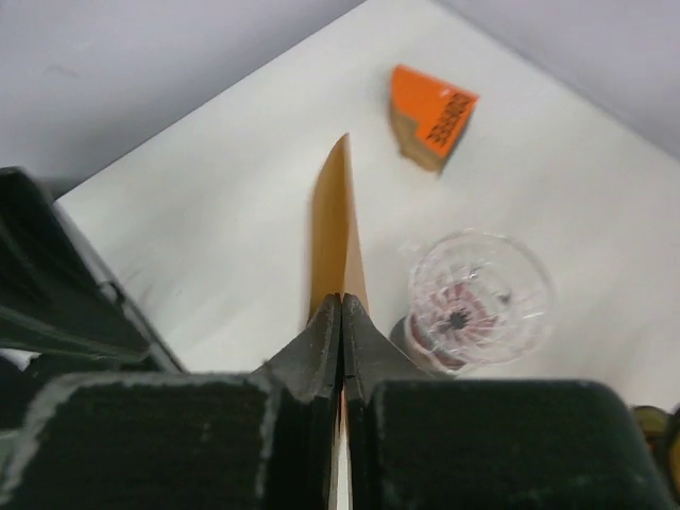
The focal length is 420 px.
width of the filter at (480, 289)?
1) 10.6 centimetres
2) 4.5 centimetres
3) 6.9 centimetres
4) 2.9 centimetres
1
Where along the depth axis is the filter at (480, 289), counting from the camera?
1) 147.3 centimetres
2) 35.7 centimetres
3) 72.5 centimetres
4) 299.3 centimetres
2
